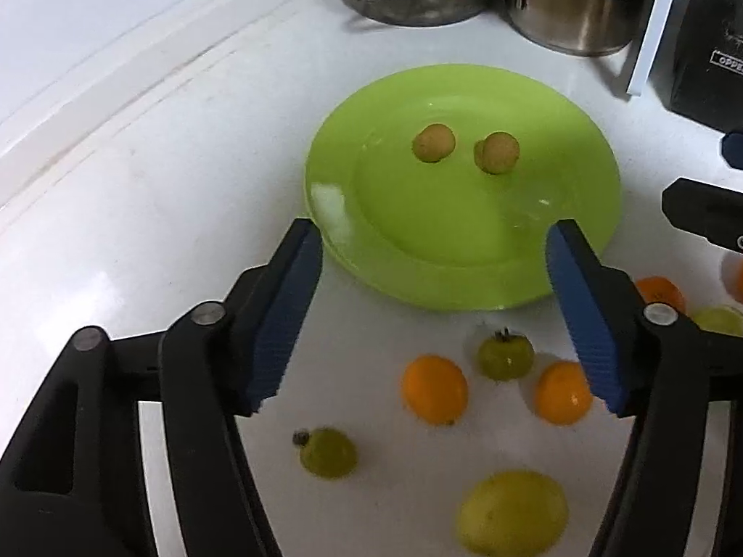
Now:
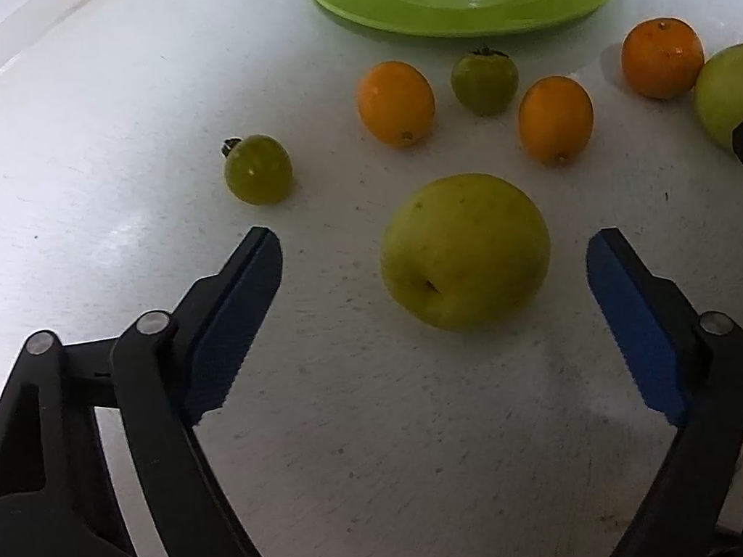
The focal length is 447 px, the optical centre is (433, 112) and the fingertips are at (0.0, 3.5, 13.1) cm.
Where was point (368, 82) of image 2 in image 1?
[409, 374]
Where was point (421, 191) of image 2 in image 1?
[480, 499]
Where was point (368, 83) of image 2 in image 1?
[409, 374]
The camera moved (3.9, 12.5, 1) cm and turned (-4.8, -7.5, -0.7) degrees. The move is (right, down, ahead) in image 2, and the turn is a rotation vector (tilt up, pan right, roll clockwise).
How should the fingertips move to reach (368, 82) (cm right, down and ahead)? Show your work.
In image 1: (409, 374)
Lens distortion: too large to triangulate
Depth by eye ~ 18.4 cm
Right of the camera = (x - centre x) * depth / focal length = (368 - 433) * 18.4 / 447 = -2.7 cm
Down from the camera = (y - centre y) * depth / focal length = (82 - 112) * 18.4 / 447 = -1.2 cm
Offset = (right, down, depth) - fingertips = (-2.7, -1.2, 18.4) - (0.0, 3.5, 13.1) = (-2.7, -4.7, 5.3) cm
Would closing now pinch that exact spot? no
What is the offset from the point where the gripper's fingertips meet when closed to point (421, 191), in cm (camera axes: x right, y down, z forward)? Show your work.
In image 1: (480, 499)
Lens distortion: too large to triangulate
Depth by eye ~ 12.6 cm
Right of the camera = (x - centre x) * depth / focal length = (421 - 433) * 12.6 / 447 = -0.3 cm
Down from the camera = (y - centre y) * depth / focal length = (191 - 112) * 12.6 / 447 = 2.2 cm
Offset = (right, down, depth) - fingertips = (-0.3, 2.2, 12.6) - (0.0, 3.5, 13.1) = (-0.3, -1.3, -0.5) cm
Would closing now pinch that exact spot? maybe
